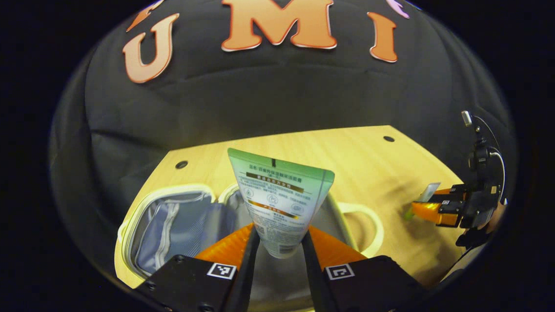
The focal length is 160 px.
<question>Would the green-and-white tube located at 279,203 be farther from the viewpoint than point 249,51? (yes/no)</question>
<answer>No.</answer>
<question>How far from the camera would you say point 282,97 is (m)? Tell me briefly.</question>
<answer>Point 282,97 lies at roughly 0.497 meters from the camera.</answer>
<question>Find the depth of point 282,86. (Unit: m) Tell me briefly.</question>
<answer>Point 282,86 lies at roughly 0.467 meters from the camera.</answer>
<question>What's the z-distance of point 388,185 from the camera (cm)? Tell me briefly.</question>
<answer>The distance between the lens and point 388,185 is 33.0 centimeters.</answer>
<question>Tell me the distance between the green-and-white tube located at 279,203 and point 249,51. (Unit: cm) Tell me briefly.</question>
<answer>From the green-and-white tube located at 279,203 to point 249,51 it is 48.6 centimeters.</answer>
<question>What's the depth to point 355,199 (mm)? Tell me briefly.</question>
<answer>The estimated depth of point 355,199 from the camera is 307 millimeters.</answer>
